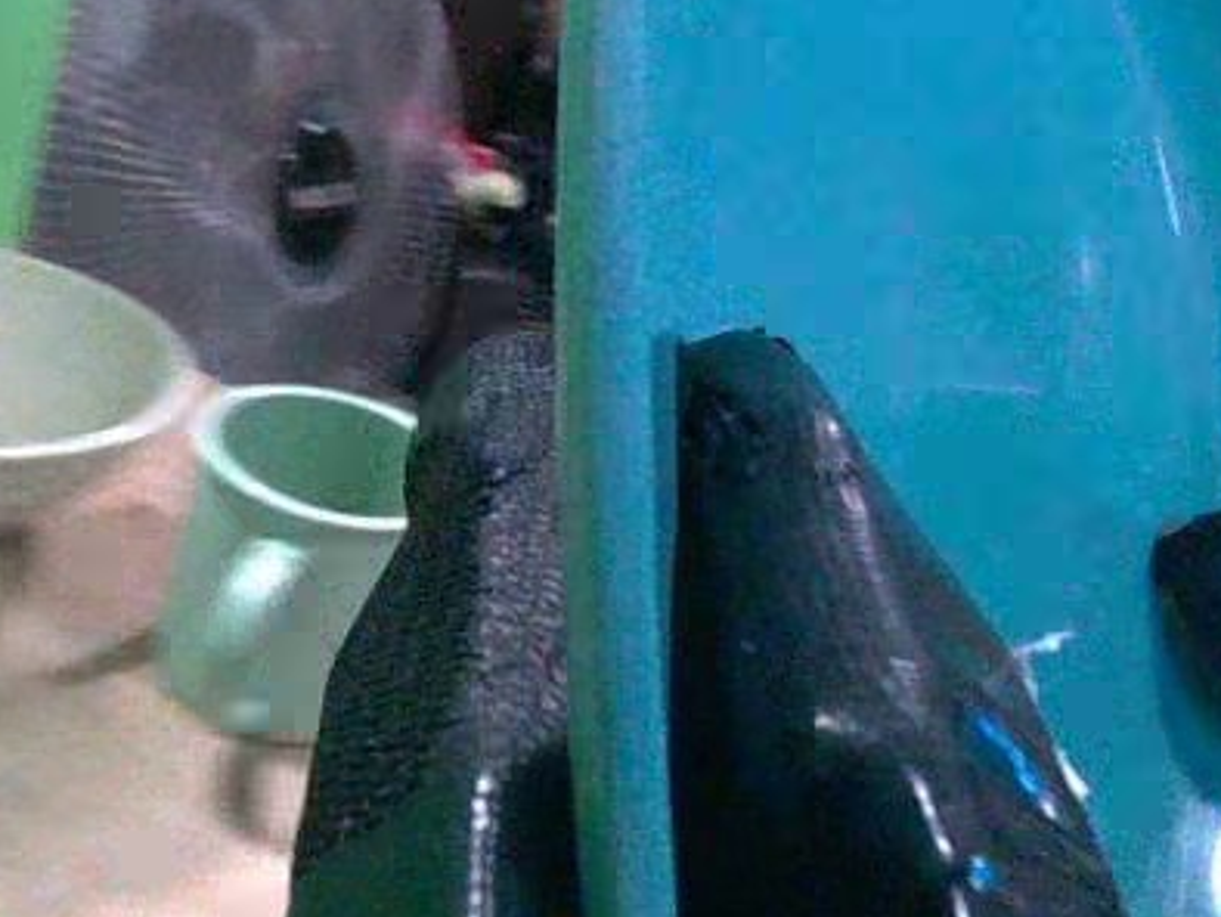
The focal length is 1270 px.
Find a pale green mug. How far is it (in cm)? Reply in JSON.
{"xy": [252, 670], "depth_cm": 36.0}
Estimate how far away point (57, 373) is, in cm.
46.2
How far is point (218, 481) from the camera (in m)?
0.359
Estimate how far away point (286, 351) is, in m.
0.848
